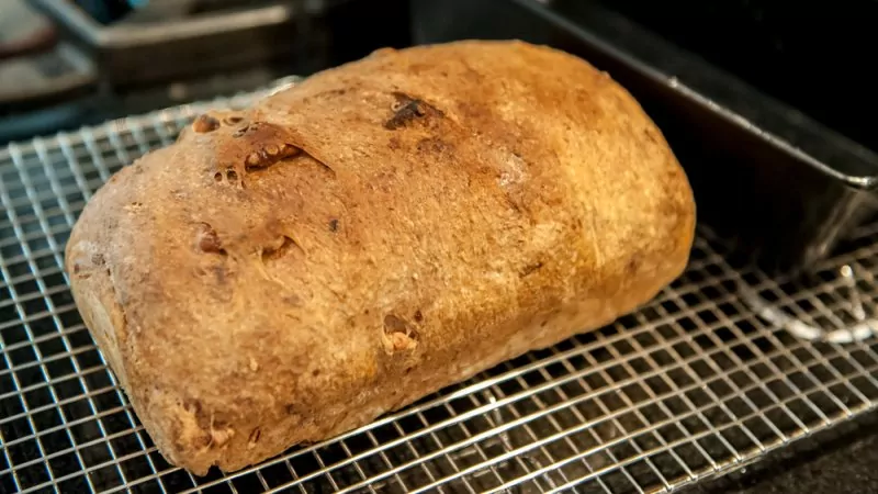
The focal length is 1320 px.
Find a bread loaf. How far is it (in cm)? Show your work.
Position in the image: (373, 243)
Endpoints: (92, 330), (667, 146)
Size in the image = sqrt((667 - 92)**2 + (330 - 146)**2) = 604 px
Physical size ~ 20.0 cm
Depth = focal length * physical size / size in the image = 1320 * 20.0 / 604 = 43.7 cm
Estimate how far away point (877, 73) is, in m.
0.528
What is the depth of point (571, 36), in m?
0.552
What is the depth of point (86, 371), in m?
0.465
